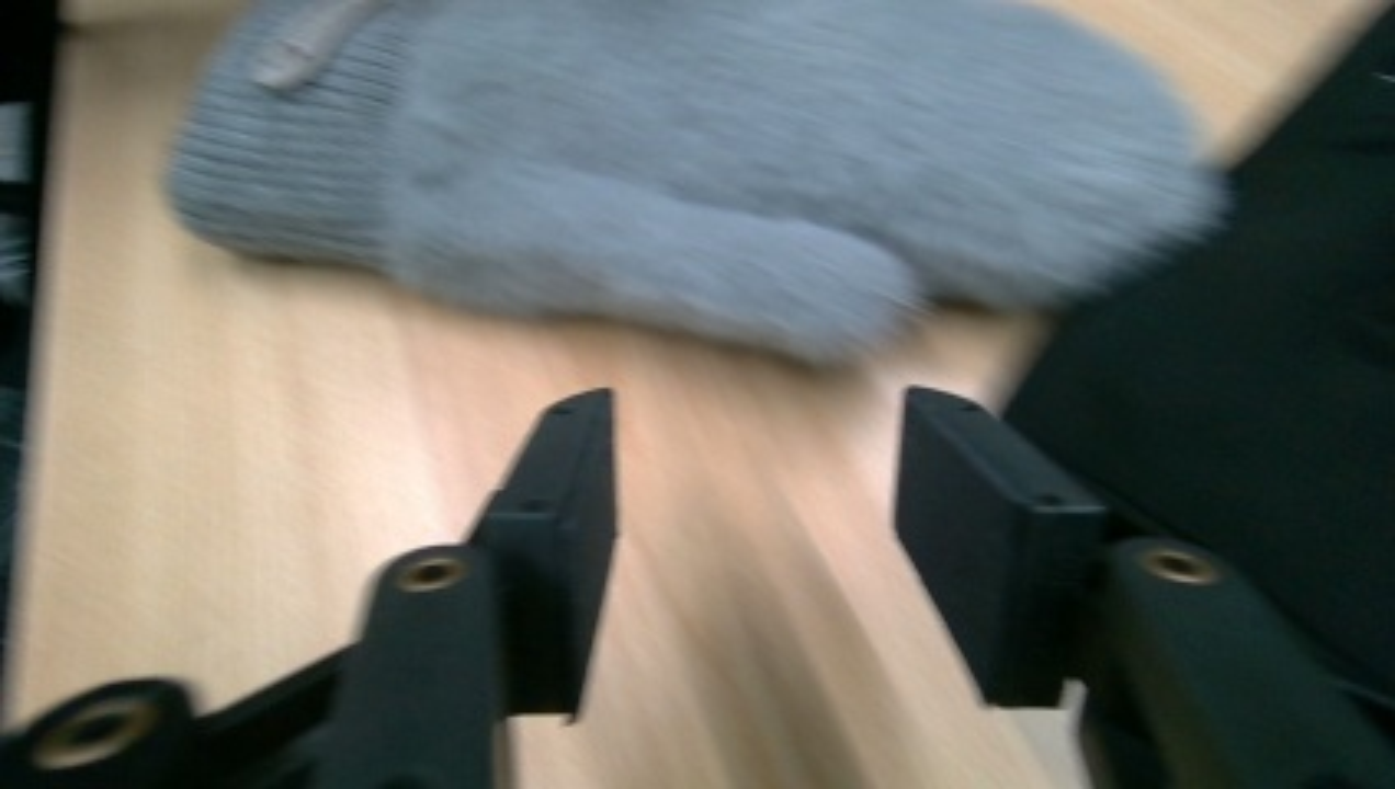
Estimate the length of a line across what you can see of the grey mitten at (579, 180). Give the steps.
Real size ~ 23.4 cm
Edges: (172, 180), (1215, 180)
Apparent size = 1215 - 172 = 1043 px
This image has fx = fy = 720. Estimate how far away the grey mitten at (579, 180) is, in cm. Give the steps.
Depth = focal length * real size / apparent size = 720 * 23.4 / 1043 = 16.2 cm
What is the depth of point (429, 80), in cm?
16.6
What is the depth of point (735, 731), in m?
0.116
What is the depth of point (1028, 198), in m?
0.144
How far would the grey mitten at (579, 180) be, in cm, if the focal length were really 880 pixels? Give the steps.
Depth = focal length * real size / apparent size = 880 * 23.4 / 1043 = 19.7 cm
